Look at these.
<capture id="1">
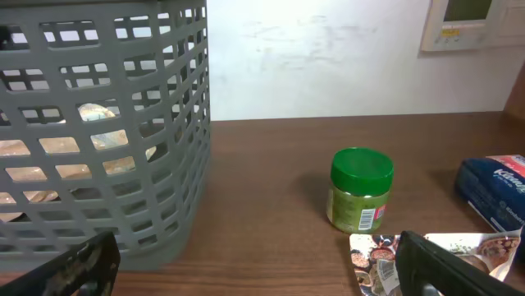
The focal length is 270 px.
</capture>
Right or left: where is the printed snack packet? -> Right
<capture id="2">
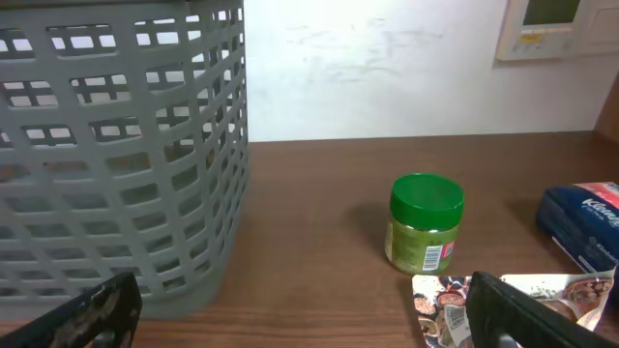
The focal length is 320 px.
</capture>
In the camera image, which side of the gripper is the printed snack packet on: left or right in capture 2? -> Right
